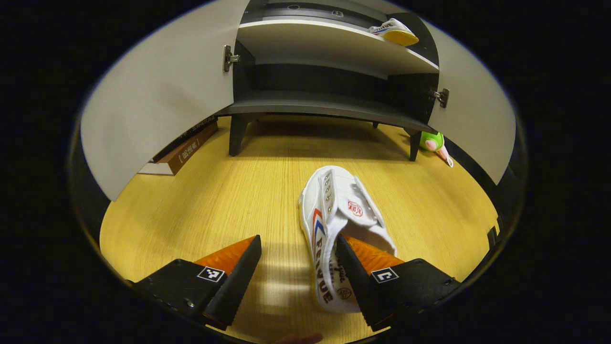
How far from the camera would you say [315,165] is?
28.4cm

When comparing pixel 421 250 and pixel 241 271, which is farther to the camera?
pixel 421 250

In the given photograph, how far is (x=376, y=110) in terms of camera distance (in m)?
0.290

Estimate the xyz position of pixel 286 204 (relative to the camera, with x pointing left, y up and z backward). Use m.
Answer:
(0.025, -0.048, -0.206)

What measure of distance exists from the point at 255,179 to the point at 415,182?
31.2 centimetres

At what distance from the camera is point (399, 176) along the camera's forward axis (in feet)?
0.899

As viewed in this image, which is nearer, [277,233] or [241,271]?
[241,271]

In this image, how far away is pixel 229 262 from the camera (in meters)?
0.087

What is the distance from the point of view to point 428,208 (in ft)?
0.675

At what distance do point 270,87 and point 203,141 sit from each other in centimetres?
29.4

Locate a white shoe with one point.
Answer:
(341, 210)

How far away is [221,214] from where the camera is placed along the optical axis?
0.179m

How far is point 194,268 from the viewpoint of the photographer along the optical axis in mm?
60

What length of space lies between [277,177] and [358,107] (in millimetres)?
238

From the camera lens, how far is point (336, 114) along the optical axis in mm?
254

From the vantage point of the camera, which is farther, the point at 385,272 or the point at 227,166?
the point at 227,166

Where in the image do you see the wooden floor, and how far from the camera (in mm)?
(214, 200), 195 mm

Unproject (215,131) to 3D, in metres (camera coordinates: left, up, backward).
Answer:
(0.263, 0.143, -0.380)

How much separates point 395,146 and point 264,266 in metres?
0.446

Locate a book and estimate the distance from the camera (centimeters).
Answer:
[184, 152], 25.1 centimeters
